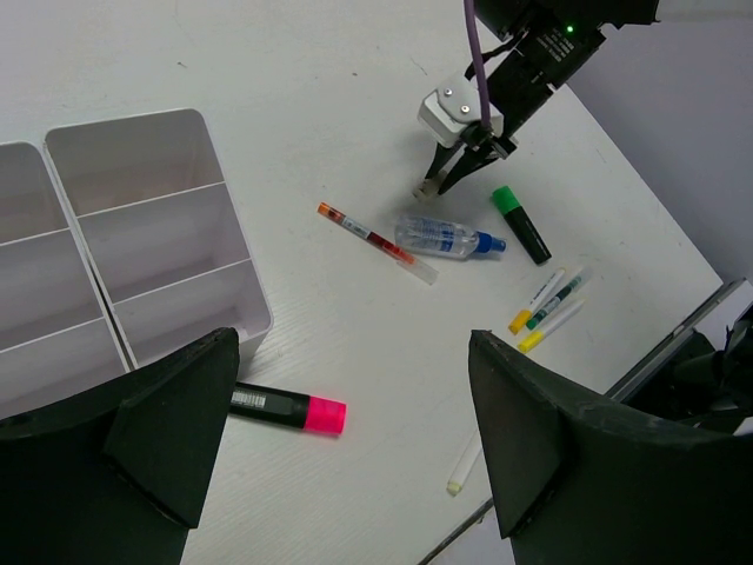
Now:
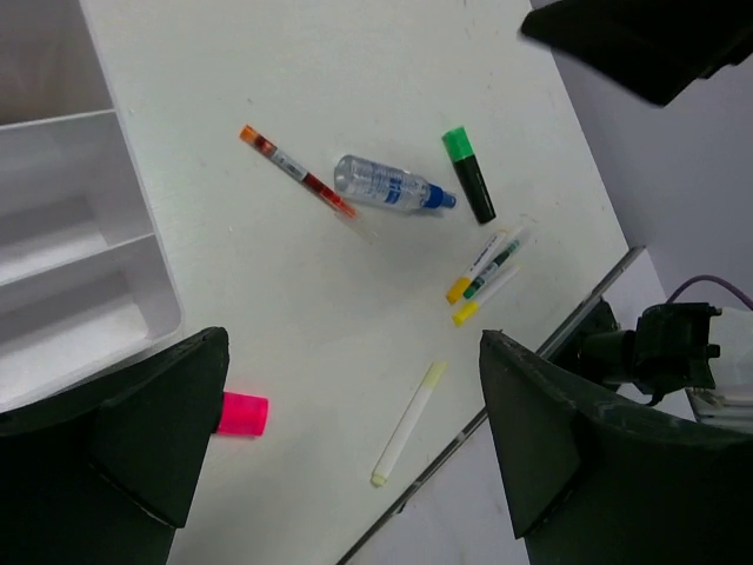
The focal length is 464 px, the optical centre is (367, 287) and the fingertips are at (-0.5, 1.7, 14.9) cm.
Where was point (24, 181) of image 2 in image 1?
[172, 241]
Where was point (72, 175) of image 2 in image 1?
[201, 237]
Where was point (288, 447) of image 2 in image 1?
[367, 448]
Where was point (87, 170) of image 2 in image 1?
[211, 232]
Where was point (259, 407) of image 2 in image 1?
[338, 411]
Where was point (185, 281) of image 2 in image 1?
[280, 315]
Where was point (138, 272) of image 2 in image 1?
[244, 303]
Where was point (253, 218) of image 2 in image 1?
[329, 268]
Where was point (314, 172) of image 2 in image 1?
[377, 231]
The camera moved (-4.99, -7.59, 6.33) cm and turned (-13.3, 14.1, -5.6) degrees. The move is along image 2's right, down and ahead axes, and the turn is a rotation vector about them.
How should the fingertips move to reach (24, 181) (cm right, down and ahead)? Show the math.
Match in image 1: (172, 241)
Lens distortion: small
Without the rotation = (172, 241) rotated by (13.3, -14.1, 5.6) degrees = (13, 80)
Disparity in y = 80 − 181 = -101 px
Pixels from centre = 80 − 287 = -207 px
Depth = (focal length × move down − pixels from centre × move ahead) ÷ disparity = (464 × (-7.59) − (-207) × 6.33) ÷ (-101) = (-3521.76 − (-1310.31)) ÷ (-101) = -2211.45 ÷ (-101) = 21.9 cm
Right of the camera ≈ -16.5 cm
Down from the camera ≈ -5.0 cm
Offset = (right, down, depth) − fingertips = (-16.5, -5.0, 21.9) − (-0.5, 1.7, 14.9) = (-16.0, -6.7, 7.0) cm
Would the fingertips close on that exact spot? no
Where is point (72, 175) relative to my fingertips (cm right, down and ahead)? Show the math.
Match in image 1: (201, 237)
Lens distortion: small
Without the rotation = (201, 237) rotated by (13.3, -14.1, 5.6) degrees = (53, 81)
Disparity in y = 81 − 175 = -94 px
Pixels from centre = 81 − 287 = -206 px
Depth = (focal length × move down − pixels from centre × move ahead) ÷ disparity = (464 × (-7.59) − (-206) × 6.33) ÷ (-94) = (-3521.76 − (-1303.98)) ÷ (-94) = -2217.78 ÷ (-94) = 23.6 cm
Right of the camera ≈ -15.2 cm
Down from the camera ≈ -5.7 cm
Offset = (right, down, depth) − fingertips = (-15.2, -5.7, 23.6) − (-0.5, 1.7, 14.9) = (-14.7, -7.4, 8.7) cm
Would the fingertips close on that exact spot? no
